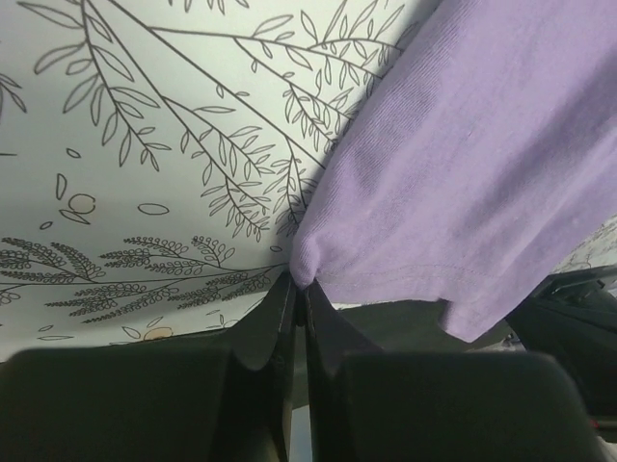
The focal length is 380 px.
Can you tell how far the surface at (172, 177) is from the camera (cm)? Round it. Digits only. 9
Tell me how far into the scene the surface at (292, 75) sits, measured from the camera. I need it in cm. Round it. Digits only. 9
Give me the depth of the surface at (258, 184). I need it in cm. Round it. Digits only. 11
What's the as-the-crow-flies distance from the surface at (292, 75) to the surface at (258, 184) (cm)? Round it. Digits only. 3
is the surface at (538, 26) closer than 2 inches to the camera No.
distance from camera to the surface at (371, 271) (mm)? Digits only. 158
